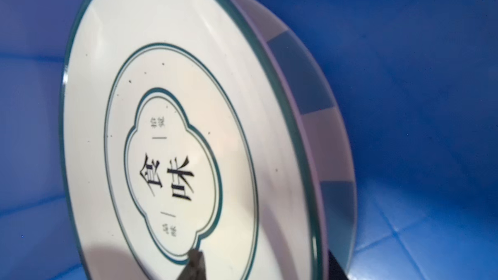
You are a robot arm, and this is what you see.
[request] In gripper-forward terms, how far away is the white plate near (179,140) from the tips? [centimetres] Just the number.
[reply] 5.1
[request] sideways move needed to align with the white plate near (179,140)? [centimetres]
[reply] 3.7 to the left
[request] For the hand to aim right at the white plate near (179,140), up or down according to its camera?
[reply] up
